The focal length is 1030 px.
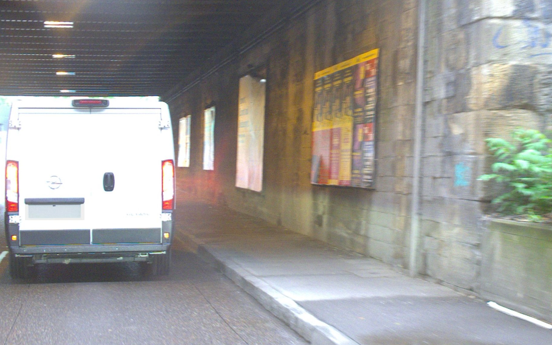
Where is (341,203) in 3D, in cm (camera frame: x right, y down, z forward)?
(98, 46, 1544)

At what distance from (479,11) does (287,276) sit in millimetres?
3995

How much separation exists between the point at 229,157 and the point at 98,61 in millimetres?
6749

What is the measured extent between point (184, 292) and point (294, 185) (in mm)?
7143

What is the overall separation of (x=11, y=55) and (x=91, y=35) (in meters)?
5.22

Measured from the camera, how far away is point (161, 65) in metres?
34.0

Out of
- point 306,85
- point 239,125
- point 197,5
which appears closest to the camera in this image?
point 306,85

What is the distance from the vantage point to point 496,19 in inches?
385

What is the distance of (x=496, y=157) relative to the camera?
9.80 meters

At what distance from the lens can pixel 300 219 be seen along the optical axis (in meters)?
18.3

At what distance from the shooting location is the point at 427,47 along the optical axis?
11626 mm

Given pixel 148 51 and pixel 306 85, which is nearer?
pixel 306 85

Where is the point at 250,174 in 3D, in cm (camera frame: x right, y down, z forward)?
(-59, 5, 2387)

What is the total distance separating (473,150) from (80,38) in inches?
694

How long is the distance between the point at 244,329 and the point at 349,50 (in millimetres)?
6720

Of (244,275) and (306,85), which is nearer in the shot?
(244,275)

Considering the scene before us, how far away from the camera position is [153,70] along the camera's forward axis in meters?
35.5

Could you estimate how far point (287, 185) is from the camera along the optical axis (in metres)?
19.7

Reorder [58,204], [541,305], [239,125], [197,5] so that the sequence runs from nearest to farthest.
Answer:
1. [541,305]
2. [58,204]
3. [197,5]
4. [239,125]

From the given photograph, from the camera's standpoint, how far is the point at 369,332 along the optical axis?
842 centimetres

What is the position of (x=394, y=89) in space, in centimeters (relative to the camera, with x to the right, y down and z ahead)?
(148, -104, 1299)

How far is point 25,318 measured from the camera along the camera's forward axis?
1054 cm
